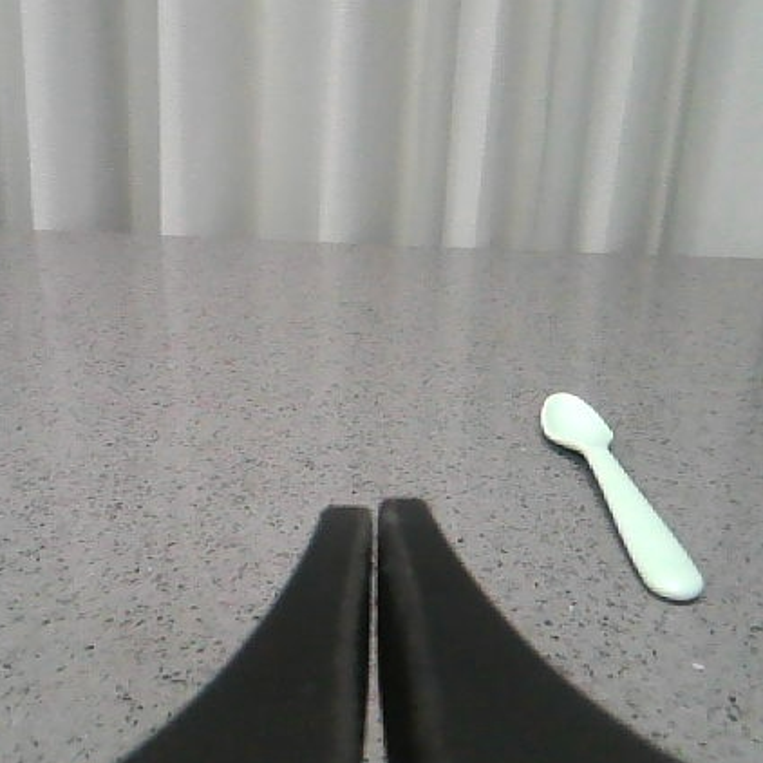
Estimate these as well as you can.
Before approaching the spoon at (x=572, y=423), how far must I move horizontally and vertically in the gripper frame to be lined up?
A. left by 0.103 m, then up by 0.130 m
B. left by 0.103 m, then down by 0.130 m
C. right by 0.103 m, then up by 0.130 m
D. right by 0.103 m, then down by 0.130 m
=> D
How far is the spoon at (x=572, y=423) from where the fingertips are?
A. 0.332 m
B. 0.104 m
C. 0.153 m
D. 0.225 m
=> A
